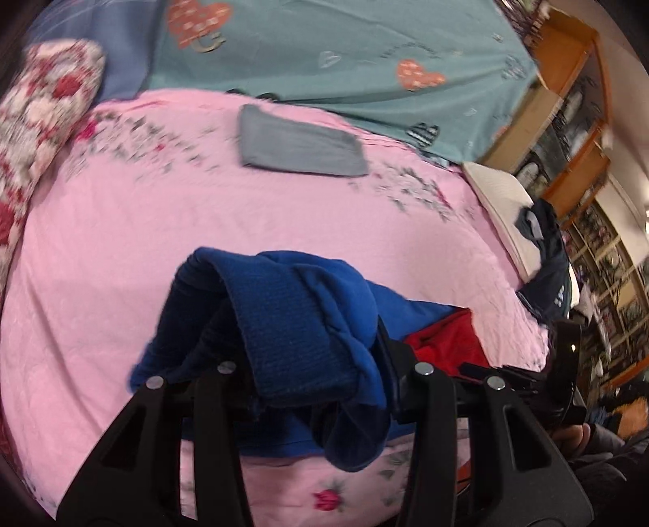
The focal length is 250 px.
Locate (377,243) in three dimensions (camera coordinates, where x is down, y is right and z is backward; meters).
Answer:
(-0.025, 0.089, -0.410)

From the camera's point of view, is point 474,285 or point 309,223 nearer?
point 309,223

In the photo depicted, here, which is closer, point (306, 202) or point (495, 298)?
point (306, 202)

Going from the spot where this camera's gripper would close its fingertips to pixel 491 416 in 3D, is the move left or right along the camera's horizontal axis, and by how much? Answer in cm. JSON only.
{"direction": "right", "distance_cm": 4.7}

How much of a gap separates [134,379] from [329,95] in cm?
67.5

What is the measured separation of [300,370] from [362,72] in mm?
684

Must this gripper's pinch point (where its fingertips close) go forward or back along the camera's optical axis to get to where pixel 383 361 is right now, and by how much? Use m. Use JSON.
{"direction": "back", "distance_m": 0.048}

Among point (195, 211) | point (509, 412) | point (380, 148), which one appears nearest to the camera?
point (509, 412)

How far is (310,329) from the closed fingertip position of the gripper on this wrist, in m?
0.050

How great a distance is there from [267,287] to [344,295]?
0.028 meters

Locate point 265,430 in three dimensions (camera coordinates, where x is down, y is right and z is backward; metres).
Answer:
(0.136, -0.046, -0.158)

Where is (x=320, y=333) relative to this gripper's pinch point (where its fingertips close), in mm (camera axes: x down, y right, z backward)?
(-9, -1, 49)

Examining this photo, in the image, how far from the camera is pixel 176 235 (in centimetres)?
26.7

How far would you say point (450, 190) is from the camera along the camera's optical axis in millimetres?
761

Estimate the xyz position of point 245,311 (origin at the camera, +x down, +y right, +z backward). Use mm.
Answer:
(18, -26, -79)

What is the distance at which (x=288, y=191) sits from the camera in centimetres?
39.4

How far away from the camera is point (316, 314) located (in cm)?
8.5

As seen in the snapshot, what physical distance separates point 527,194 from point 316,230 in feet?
3.452

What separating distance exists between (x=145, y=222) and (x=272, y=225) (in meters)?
0.177

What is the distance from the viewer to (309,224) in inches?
14.63

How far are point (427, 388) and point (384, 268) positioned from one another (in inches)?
12.70

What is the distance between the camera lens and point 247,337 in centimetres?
7.5

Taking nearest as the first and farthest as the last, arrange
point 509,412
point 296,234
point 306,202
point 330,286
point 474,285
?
point 509,412 < point 330,286 < point 296,234 < point 306,202 < point 474,285

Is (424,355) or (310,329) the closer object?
(310,329)

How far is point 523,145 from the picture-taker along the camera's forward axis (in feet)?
2.604

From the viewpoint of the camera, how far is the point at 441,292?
401 millimetres

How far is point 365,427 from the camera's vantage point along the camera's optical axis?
0.075m
